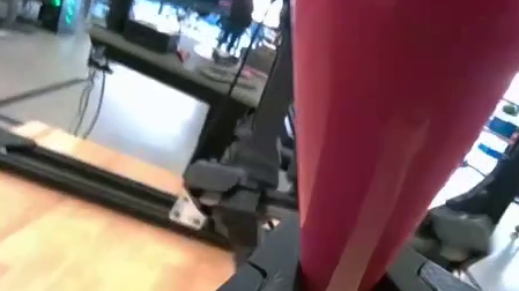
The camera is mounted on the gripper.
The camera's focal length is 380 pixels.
I need to point straight at the pink handle. How much left/right, how much up/down?
(1) right by 4 millimeters, then down by 55 millimeters
(2) right by 4 millimeters, then up by 55 millimeters
(2) right by 4 millimeters, then up by 55 millimeters
